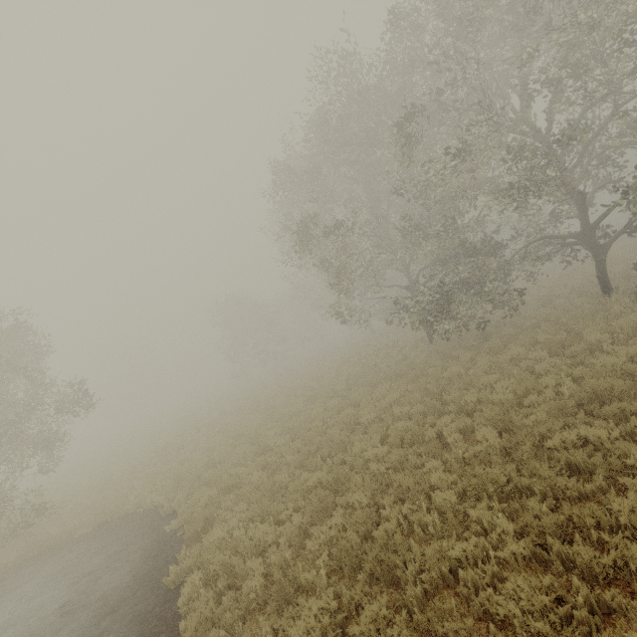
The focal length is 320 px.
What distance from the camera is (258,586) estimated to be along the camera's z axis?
5.73 m

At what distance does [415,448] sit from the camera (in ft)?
27.8

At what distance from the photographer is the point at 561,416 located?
7262 millimetres

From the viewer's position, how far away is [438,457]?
7.48 metres

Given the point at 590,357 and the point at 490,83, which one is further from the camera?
the point at 490,83

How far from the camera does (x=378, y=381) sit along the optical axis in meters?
16.5

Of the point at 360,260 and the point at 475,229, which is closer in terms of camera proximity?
the point at 360,260

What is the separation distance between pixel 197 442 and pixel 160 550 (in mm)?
10548

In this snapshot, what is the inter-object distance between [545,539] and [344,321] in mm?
14678

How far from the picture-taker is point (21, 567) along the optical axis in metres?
12.7

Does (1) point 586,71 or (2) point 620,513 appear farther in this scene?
(1) point 586,71

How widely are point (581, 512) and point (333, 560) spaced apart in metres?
4.15

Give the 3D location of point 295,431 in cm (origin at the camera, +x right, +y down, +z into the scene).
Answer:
(-100, 481, 1355)

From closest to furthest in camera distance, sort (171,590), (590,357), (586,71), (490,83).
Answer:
(171,590)
(590,357)
(586,71)
(490,83)

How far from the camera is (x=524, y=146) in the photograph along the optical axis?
36.0 ft

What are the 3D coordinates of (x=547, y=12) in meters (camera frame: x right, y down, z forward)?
(7.67, -10.23, 10.65)

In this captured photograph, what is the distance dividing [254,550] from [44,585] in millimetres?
9376

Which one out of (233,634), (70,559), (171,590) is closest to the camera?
(233,634)
